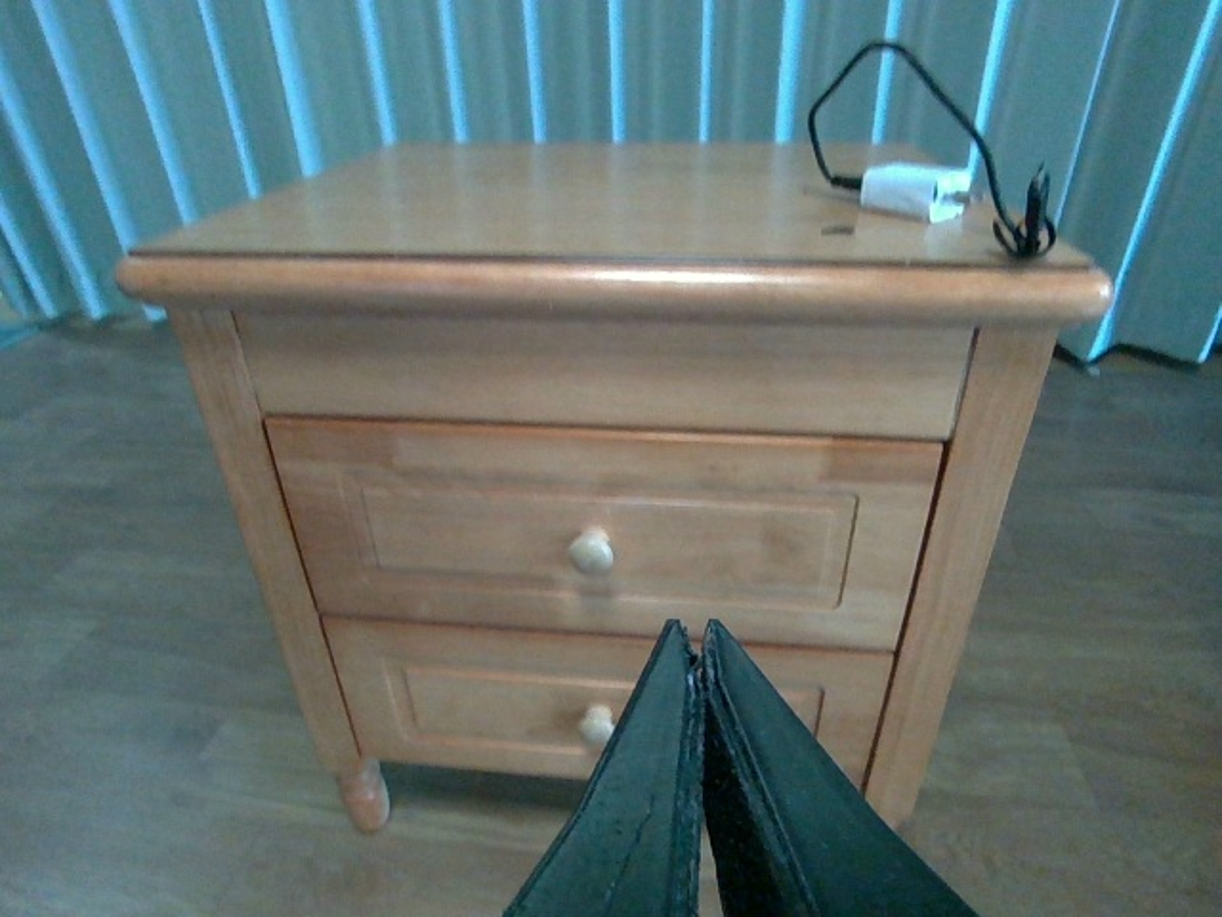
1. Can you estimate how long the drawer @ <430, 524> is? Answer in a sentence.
My estimate is 36.8 cm.
